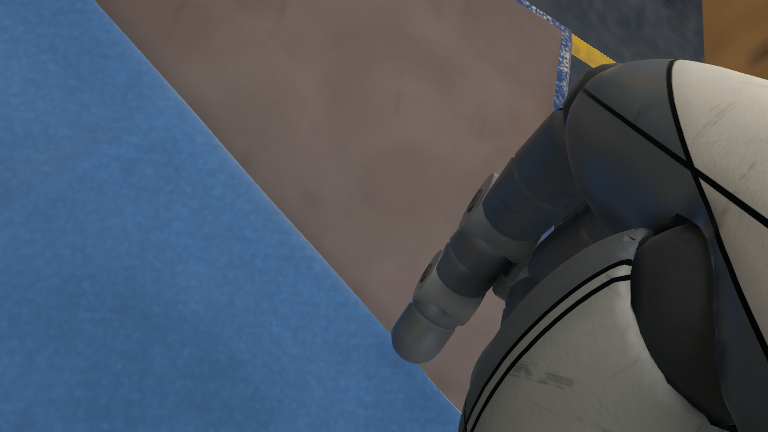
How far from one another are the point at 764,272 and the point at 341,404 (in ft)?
0.617

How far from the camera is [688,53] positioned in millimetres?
2092

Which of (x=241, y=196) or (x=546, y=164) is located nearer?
(x=546, y=164)

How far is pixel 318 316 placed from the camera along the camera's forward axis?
0.247 metres

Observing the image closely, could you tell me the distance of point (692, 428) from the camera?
8.1cm

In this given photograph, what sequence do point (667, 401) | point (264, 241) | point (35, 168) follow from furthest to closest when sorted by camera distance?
point (264, 241), point (35, 168), point (667, 401)

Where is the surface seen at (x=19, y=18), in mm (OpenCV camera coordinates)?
(-120, -65, 240)

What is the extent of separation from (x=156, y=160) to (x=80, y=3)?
0.195ft

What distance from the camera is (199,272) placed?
0.238 metres

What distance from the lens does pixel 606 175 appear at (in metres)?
0.108

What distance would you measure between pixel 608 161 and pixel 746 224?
3.4cm

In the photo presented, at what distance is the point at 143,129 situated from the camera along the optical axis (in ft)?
0.792

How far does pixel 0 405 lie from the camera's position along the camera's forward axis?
0.195 m

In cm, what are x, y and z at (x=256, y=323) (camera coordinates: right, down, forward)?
(-4.2, 3.5, 24.0)

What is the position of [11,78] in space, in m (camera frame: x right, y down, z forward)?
(-0.119, -0.044, 0.232)

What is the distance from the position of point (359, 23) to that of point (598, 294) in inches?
10.18

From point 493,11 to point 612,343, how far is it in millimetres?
318

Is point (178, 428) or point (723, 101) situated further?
point (178, 428)

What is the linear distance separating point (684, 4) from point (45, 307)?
2.324 meters

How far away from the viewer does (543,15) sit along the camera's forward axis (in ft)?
1.316

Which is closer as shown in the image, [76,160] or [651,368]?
[651,368]

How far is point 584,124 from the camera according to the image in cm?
11.9

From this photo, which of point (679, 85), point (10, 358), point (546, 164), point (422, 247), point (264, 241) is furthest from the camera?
point (422, 247)
